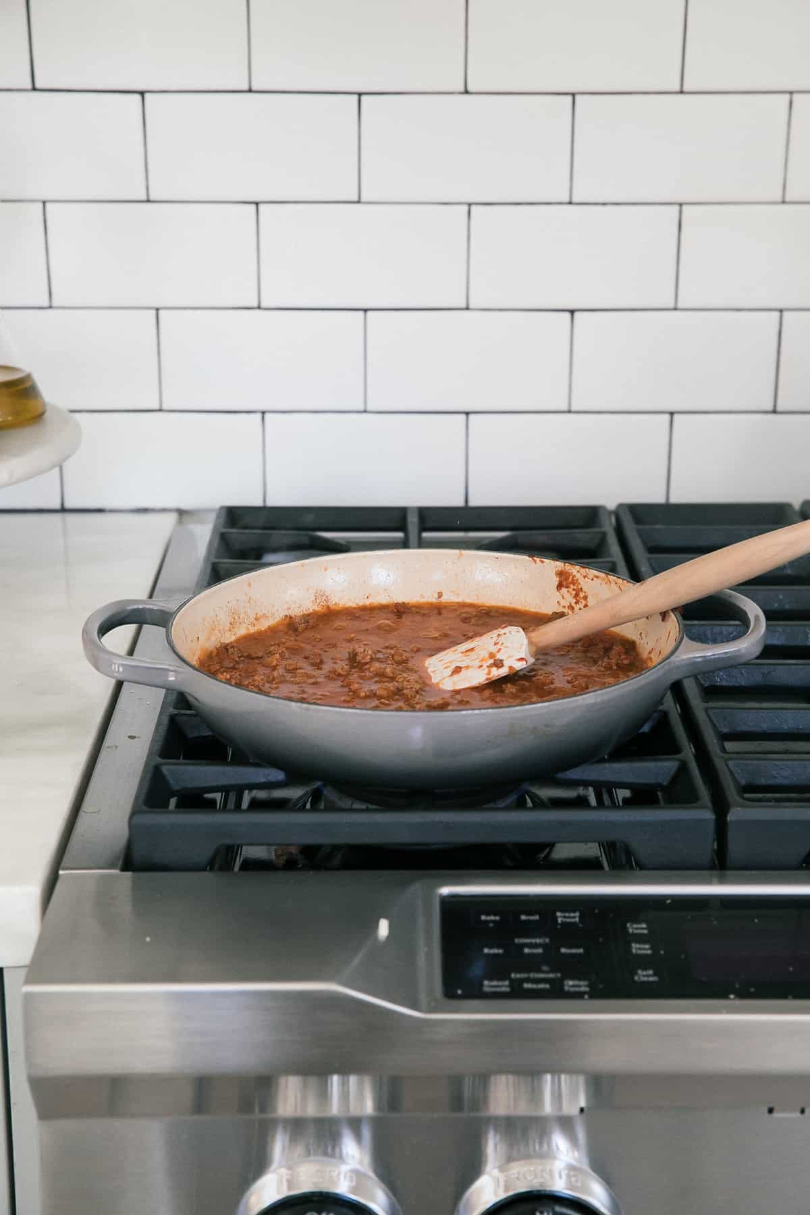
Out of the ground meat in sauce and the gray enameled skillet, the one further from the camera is the ground meat in sauce.
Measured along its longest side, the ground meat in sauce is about 26.9 cm.
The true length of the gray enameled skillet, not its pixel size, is 36.5 cm.
